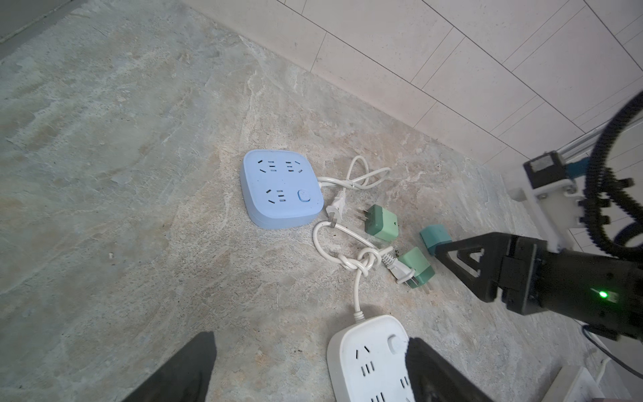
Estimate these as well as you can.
Prompt: Using a heat-style depth colormap where near is light and far is dark, would the green plug at (380, 223) or the white square power strip at (367, 348) be the darker patch? Answer the green plug at (380, 223) or the white square power strip at (367, 348).
Response: The green plug

Prompt: Would a block dropped immediately to the image-left of the green plug at (380, 223) crowd the space between the green plug at (380, 223) and the blue square power strip at (280, 186)?
Response: Yes

Prompt: If you rotated the image a full 360 degrees, which side of the blue square power strip at (280, 186) would the green plug at (380, 223) be on, left or right?
Response: Right

Prompt: Picture a shutter sliding up over the image from the bottom. Which gets covered first: the white square power strip at (367, 348) or the blue square power strip at (280, 186)?
Response: The white square power strip

